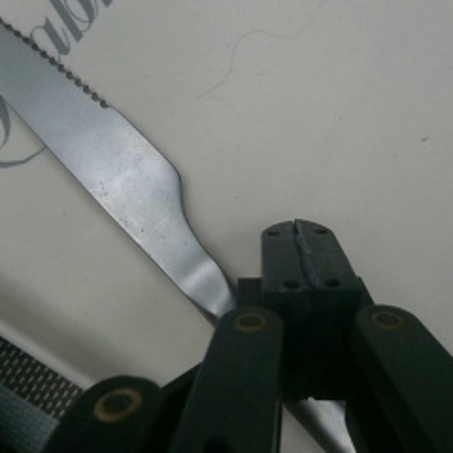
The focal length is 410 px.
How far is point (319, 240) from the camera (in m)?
0.090
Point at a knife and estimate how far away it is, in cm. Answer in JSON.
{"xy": [123, 170], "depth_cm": 11.2}
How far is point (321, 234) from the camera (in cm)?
9.4
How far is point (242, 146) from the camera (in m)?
0.116
